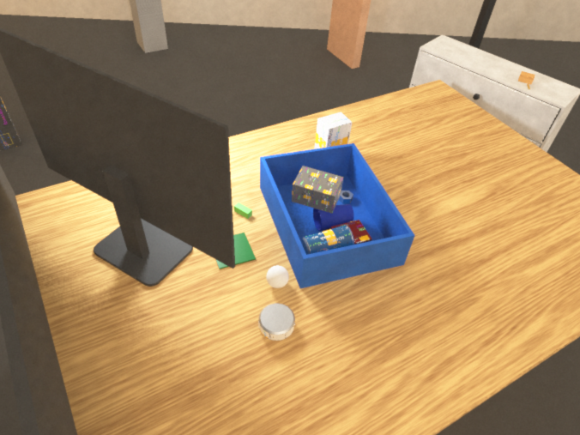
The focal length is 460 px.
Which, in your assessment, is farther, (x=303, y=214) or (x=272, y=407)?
(x=303, y=214)

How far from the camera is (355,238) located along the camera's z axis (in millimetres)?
1234

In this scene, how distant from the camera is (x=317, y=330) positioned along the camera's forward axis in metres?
1.088

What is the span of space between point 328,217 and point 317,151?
0.760ft

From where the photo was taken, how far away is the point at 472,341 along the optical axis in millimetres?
1088

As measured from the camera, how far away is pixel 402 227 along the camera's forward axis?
1.194m

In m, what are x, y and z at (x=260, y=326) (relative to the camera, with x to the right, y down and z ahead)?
(-0.068, 0.252, 1.058)

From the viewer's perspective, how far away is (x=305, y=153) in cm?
137.9

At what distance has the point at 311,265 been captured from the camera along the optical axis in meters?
1.115

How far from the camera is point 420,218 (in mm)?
1378

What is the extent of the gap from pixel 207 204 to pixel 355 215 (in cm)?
56.7

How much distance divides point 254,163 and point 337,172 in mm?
275

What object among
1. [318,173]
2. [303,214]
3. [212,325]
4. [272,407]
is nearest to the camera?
[272,407]

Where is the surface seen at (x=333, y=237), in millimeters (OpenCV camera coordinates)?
(109, 50, 1151)

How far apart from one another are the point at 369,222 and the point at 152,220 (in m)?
0.615

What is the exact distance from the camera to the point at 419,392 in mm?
992

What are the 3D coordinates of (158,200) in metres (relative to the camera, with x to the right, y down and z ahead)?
(-0.292, -0.038, 1.027)

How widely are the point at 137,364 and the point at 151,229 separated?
39.7 centimetres

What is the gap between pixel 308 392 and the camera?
3.214 ft

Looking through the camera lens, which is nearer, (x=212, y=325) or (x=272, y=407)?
(x=272, y=407)

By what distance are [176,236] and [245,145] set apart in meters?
0.591

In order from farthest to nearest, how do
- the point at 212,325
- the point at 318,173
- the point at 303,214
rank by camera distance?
the point at 303,214 → the point at 318,173 → the point at 212,325
